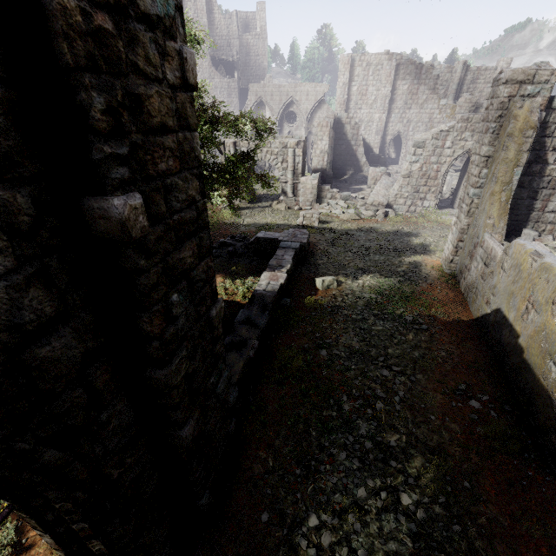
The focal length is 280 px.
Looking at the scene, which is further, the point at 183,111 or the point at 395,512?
the point at 395,512

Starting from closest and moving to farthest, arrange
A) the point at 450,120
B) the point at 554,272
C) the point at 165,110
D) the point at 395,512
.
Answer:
the point at 165,110
the point at 395,512
the point at 554,272
the point at 450,120

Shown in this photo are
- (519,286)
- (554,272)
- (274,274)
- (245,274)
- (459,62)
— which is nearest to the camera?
(554,272)

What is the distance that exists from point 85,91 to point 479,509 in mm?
7305

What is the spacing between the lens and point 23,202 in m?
1.63

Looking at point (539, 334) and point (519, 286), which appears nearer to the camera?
point (539, 334)

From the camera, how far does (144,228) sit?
2094 mm

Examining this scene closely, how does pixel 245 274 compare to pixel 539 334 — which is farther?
pixel 245 274

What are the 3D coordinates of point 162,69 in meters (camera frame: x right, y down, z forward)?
(-0.91, -1.65, 2.19)

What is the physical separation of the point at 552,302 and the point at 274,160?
18.8 meters

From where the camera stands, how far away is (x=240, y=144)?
68.7 feet

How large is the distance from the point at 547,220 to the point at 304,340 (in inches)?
413

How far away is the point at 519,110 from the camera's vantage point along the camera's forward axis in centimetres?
876

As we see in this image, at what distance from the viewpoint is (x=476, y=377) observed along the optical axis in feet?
23.4

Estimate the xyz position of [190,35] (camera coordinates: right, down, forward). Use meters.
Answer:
(-2.25, -6.27, 7.18)

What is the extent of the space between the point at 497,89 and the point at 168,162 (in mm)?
12302

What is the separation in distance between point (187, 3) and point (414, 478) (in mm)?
65822

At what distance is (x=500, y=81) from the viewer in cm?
933

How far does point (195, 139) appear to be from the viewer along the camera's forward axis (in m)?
2.77

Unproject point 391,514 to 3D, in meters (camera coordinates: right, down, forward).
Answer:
(1.87, 3.92, 4.60)

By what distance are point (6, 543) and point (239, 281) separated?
8486 millimetres

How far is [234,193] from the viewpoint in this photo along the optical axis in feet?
27.9

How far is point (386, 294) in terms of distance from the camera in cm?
1070
